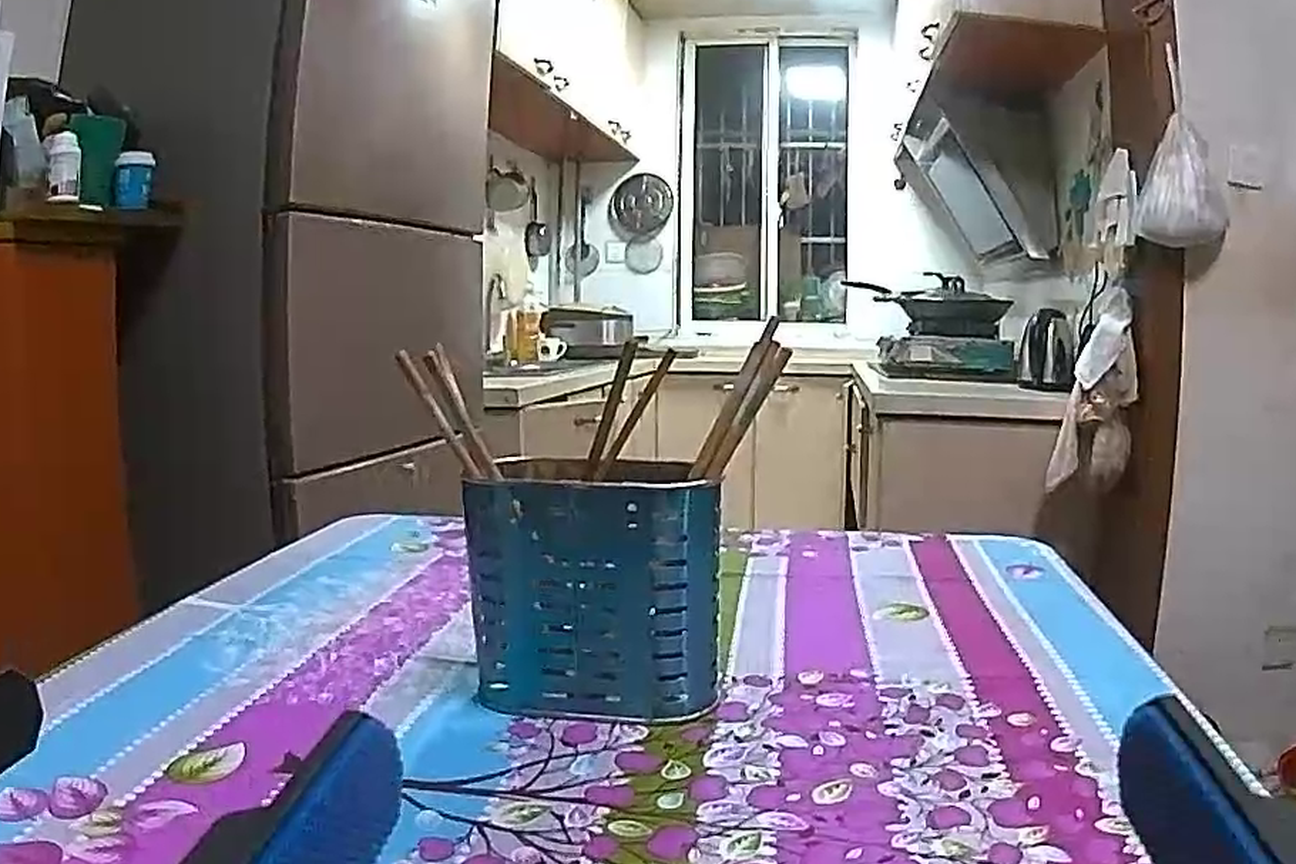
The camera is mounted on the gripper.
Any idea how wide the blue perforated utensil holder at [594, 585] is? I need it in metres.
0.142
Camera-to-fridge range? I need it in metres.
0.926
